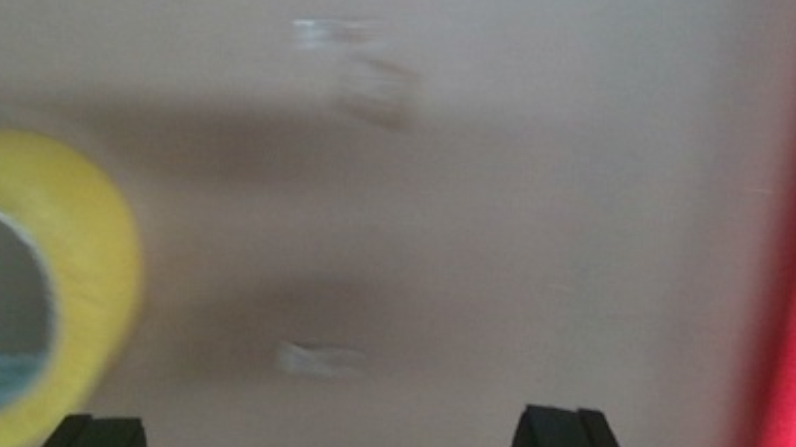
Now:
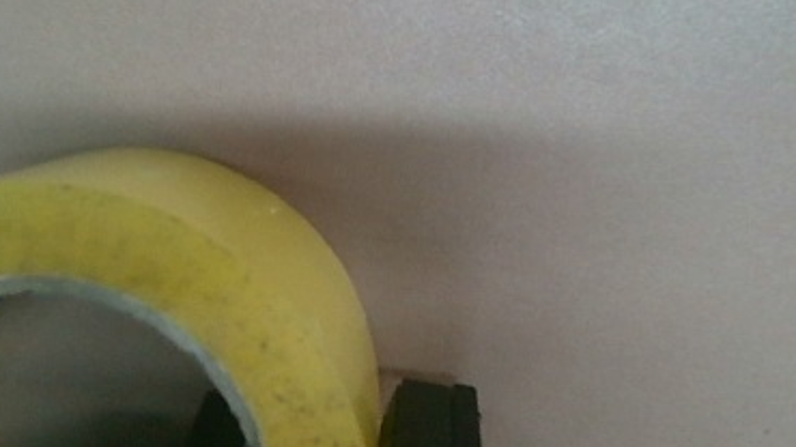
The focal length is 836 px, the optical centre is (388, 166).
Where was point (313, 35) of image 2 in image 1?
[57, 85]
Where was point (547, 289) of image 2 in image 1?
[198, 216]
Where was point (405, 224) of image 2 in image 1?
[118, 184]
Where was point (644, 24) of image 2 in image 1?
[234, 73]
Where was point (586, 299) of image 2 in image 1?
[220, 221]
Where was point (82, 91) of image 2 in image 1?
out of view
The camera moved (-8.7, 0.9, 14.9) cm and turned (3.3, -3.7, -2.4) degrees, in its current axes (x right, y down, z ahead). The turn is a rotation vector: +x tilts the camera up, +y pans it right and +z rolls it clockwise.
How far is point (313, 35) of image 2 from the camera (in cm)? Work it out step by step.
Same point in image 1: (57, 85)
Lens distortion: small
Without the rotation = (57, 85) rotated by (-3.3, 3.7, 2.4) degrees = (122, 122)
Parallax in x = 122 − 313 = -191 px
Pixels from centre = 122 − 388 = -266 px
Depth = (focal length × move right − pixels from centre × move ahead) ÷ parallax = (836 × (-8.7) − (-266) × 14.9) ÷ (-191) = (-7273.2 − (-3963.4)) ÷ (-191) = -3309.8 ÷ (-191) = 17.3 cm
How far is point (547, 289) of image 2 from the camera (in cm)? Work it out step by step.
Same point in image 1: (198, 216)
Lens distortion: small
Without the rotation = (198, 216) rotated by (-3.3, 3.7, 2.4) degrees = (250, 257)
Parallax in x = 250 − 547 = -297 px
Pixels from centre = 250 − 388 = -138 px
Depth = (focal length × move right − pixels from centre × move ahead) ÷ parallax = (836 × (-8.7) − (-138) × 14.9) ÷ (-297) = (-7273.2 − (-2056.2)) ÷ (-297) = -5217 ÷ (-297) = 17.6 cm
